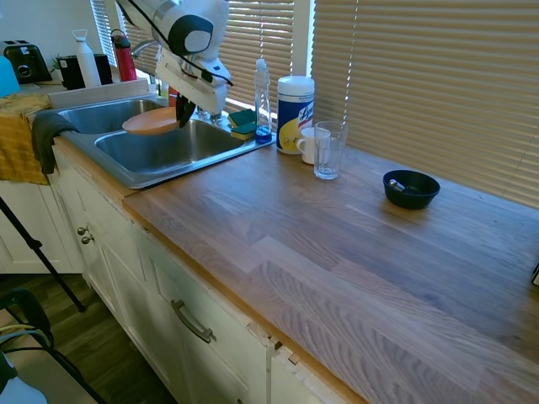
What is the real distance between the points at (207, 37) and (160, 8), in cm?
9.8
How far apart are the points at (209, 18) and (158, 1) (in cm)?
9.7
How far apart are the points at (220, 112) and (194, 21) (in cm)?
22.4
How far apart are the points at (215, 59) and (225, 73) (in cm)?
3.8
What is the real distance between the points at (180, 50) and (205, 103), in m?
0.167
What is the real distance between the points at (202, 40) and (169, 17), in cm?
7.4
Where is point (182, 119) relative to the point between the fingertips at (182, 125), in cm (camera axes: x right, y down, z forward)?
0.7, -1.0, -2.6
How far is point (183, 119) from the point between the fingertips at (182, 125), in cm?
3.0
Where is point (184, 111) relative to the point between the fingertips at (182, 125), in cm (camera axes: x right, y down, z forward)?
1.5, -2.8, -4.2
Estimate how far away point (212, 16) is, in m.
0.672
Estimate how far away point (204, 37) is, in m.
0.664
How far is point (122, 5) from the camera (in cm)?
64.1
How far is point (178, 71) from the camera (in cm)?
80.7
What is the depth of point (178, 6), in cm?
62.4
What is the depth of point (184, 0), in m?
0.637
